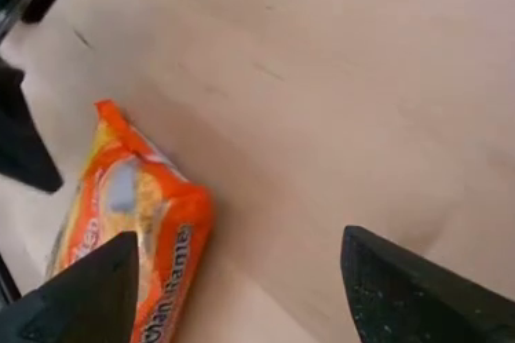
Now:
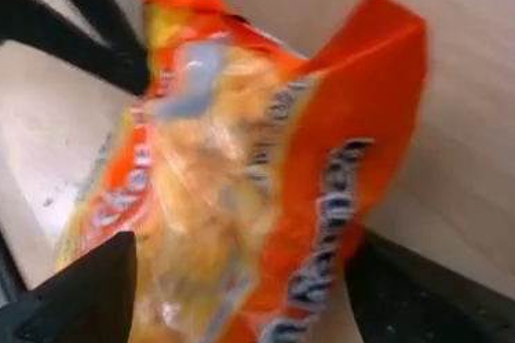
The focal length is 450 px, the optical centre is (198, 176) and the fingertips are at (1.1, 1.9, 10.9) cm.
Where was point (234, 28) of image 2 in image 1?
[143, 148]
